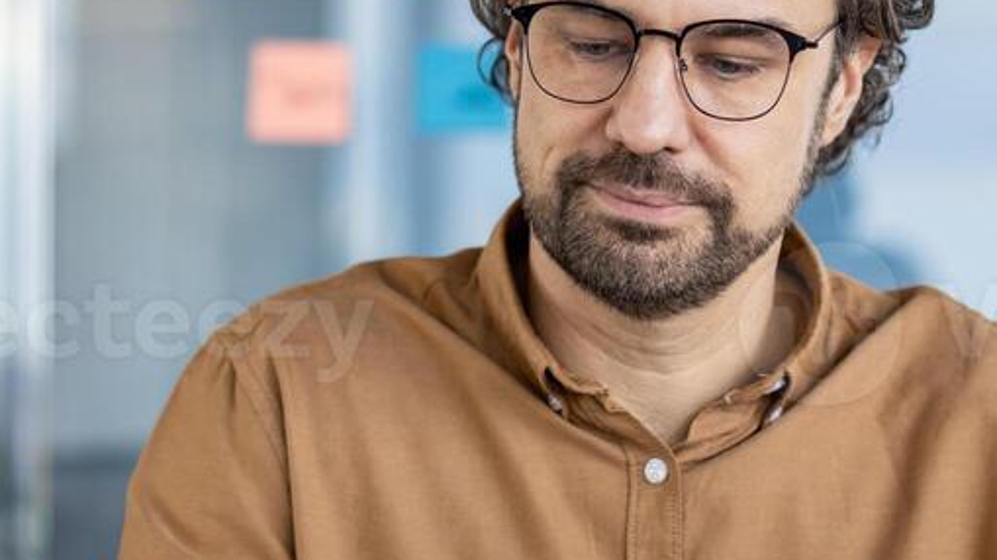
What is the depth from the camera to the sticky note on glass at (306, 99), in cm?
369.9
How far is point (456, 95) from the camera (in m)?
3.711
